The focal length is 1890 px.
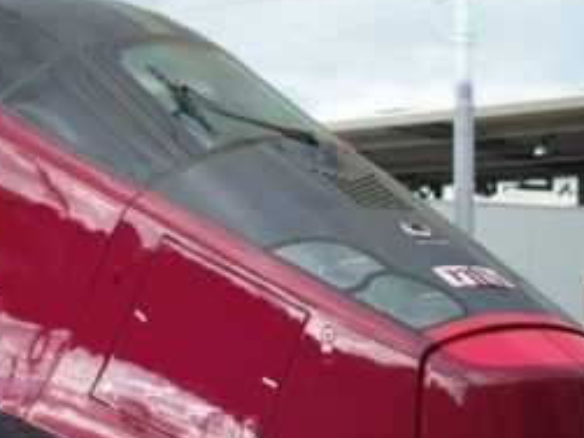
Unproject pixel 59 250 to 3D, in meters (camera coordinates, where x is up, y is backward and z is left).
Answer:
(-0.16, -9.57, 1.18)

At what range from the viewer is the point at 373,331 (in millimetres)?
8556

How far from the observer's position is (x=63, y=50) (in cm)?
1041

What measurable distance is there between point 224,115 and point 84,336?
1557mm

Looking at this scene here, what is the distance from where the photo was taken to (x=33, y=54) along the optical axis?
10.4 m

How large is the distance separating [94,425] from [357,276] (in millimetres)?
1475

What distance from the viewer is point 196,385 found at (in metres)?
8.88

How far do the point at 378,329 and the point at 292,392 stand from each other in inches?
19.2

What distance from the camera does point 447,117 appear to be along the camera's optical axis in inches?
1217

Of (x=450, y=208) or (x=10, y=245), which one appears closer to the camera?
(x=10, y=245)

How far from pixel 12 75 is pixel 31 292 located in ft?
4.50

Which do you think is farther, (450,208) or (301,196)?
(450,208)

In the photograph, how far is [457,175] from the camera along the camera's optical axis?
904 inches

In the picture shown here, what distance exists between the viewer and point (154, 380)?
902cm

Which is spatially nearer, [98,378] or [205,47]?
[98,378]

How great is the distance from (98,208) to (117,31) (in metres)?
1.56

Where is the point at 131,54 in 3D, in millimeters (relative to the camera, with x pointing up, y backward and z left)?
(907, -10438, 885)

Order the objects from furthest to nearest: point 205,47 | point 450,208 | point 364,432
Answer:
point 450,208
point 205,47
point 364,432

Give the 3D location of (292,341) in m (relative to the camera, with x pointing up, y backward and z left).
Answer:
(-0.56, -8.69, 0.00)

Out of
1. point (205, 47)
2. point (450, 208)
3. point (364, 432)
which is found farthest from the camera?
point (450, 208)

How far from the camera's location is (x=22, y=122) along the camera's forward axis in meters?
10.00

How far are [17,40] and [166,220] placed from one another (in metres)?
1.97

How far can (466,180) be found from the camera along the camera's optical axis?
893 inches
